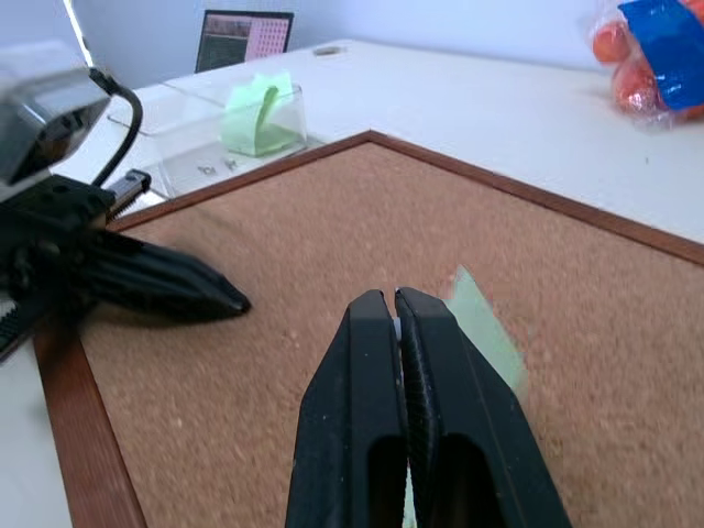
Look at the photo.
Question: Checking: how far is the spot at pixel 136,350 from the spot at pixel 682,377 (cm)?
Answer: 21.9

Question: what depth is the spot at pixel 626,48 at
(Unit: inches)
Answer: 15.7

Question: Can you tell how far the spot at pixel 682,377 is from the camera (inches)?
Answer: 6.3

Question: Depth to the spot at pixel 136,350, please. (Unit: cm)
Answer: 19.1

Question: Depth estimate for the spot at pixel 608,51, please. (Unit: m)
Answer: 0.411

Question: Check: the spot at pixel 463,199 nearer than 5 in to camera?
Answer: no

